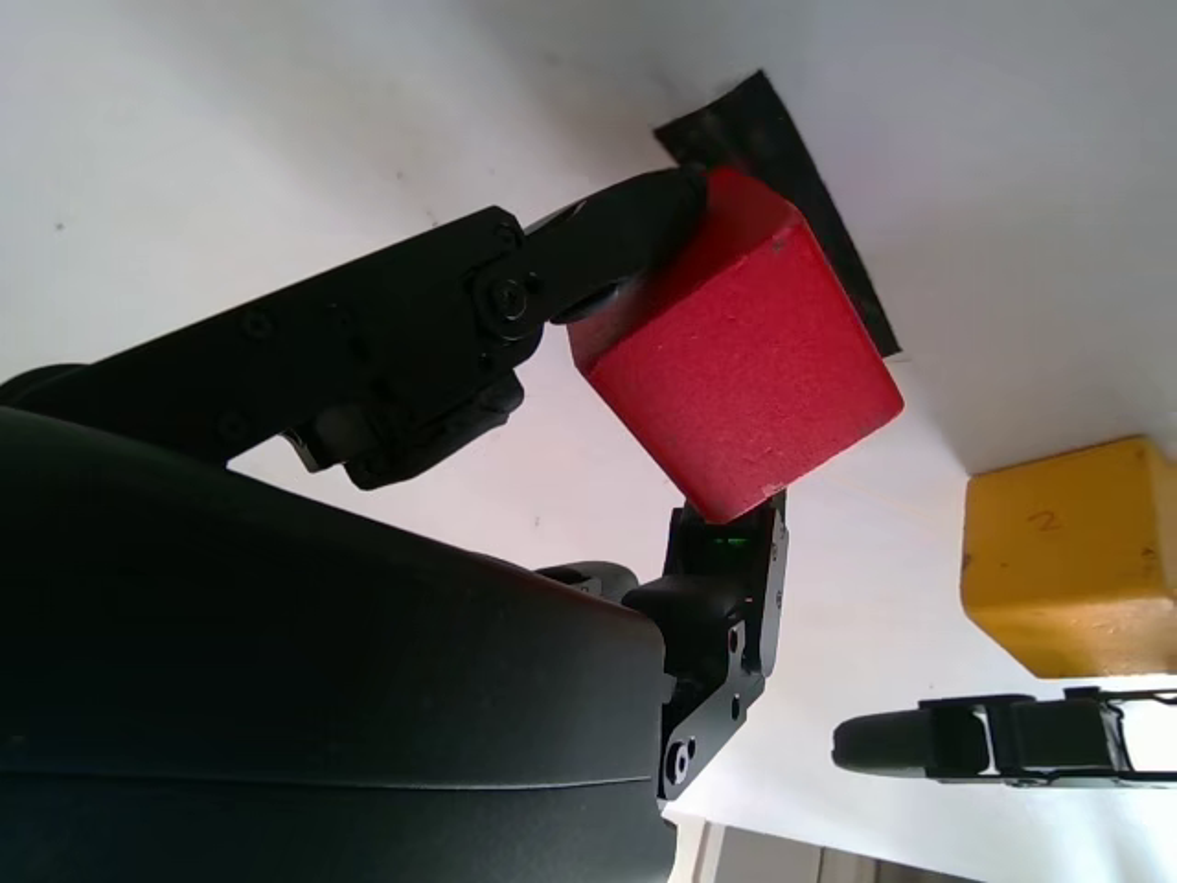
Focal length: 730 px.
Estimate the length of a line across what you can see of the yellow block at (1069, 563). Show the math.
Physical span: about 6.2 cm
Endpoints: (1069, 453), (1069, 676)
Span in the image = 676 - 453 = 223 px
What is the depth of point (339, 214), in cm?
22.3
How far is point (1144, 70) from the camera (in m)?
0.128
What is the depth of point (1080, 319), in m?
0.169
